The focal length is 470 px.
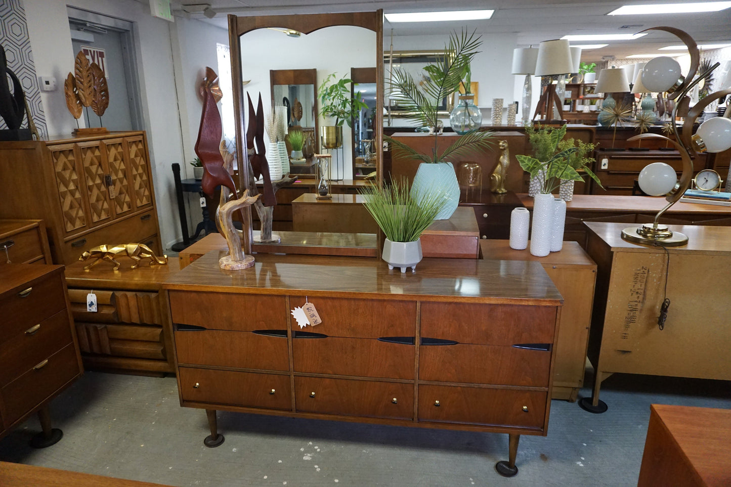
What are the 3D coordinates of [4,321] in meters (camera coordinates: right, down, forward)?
(-1.40, 0.30, 1.83)

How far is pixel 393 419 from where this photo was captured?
6.18 feet

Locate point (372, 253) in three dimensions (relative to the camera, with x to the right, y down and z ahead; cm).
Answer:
(3, 5, 216)

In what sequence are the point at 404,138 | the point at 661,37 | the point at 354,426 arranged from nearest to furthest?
the point at 354,426 < the point at 404,138 < the point at 661,37

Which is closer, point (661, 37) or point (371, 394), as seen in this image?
point (371, 394)

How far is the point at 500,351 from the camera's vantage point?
1748 mm

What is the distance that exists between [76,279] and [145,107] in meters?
2.52

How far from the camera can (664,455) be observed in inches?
46.2

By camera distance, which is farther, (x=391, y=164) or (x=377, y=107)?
(x=391, y=164)

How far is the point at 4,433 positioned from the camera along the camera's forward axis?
1.83m

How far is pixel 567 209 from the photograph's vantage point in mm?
3092

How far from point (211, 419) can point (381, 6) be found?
4.30m

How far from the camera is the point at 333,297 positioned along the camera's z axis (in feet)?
5.81

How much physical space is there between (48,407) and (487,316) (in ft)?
7.22

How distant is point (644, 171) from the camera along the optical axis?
2238 mm

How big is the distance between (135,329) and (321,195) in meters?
1.24

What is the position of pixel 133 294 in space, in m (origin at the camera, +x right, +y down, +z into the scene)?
(-1.19, 0.26, 2.44)

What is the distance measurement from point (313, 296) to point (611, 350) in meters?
1.46

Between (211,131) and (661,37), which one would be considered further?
(661,37)

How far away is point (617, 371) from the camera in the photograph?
227 cm

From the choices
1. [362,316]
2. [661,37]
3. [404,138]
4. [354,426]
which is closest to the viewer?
[362,316]

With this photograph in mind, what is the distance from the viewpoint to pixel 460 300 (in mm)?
1705

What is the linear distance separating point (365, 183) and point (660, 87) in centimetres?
140
